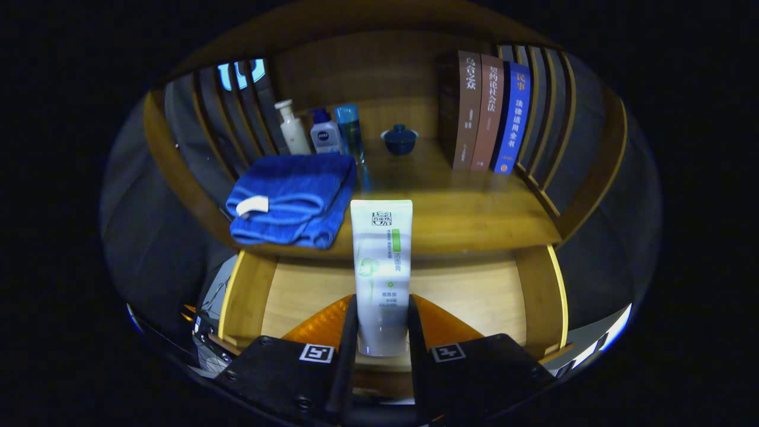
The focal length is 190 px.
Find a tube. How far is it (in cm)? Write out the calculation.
Location: (382, 266)
Opposite edges: (355, 278), (410, 278)
Span in the image = 410 − 355 = 55 px
Real span ≈ 3.7 cm
Distance from the camera = focal length × real span / span in the image = 190 × 3.7 / 55 = 12.8 cm
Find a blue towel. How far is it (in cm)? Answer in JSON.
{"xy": [290, 198], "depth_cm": 22.8}
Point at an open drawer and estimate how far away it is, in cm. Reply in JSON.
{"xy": [474, 296], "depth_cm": 28.8}
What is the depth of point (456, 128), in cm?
27.0
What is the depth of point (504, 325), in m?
0.237
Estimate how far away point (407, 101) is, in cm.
36.1
